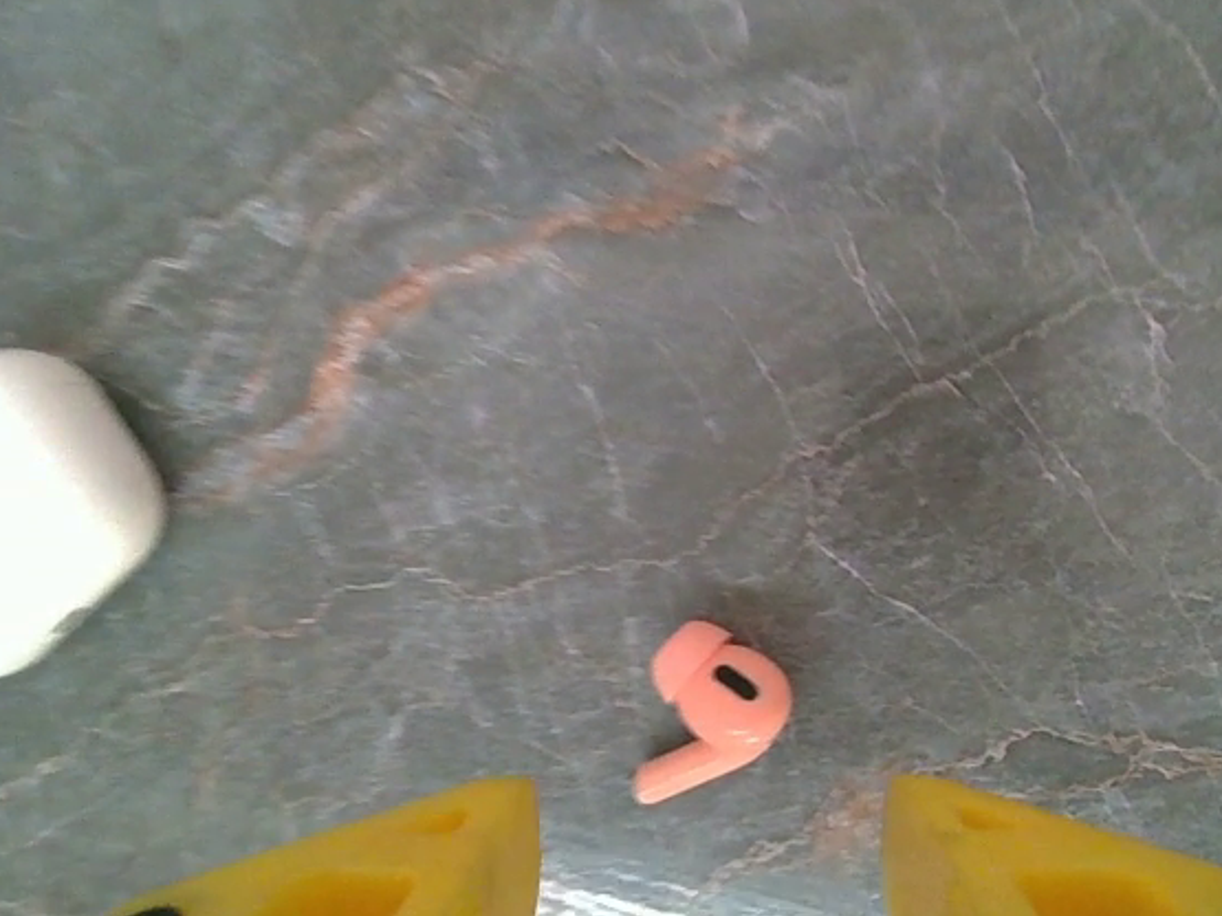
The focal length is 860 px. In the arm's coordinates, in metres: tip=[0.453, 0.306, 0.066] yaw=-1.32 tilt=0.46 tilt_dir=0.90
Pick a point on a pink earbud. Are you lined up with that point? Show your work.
Pink earbud: pixel (729, 694)
Spot straight below the gripper: (769, 719)
Offset right in the picture: about -0.007 m
Offset up in the picture: about 0.003 m
Picture right, in the arm's axes = (cos(yaw), sin(yaw)) = (cos(-1.32), sin(-1.32)) = (0.248, -0.969)
Picture up, in the arm's axes = (-sin(yaw), cos(yaw)) = (0.969, 0.248)
Move = offset right * picture right + offset up * picture up = -0.007 * (0.248, -0.969) + 0.003 * (0.969, 0.248) = (0.001, 0.008) m
Target = tip + move = (0.453, 0.306) + (0.001, 0.008) = (0.454, 0.314) m
Length of the move = sqrt(0.001^2 + 0.008^2) = 0.008 m
Lined up (within 0.02 m)? 0.008 < 0.02, so yes
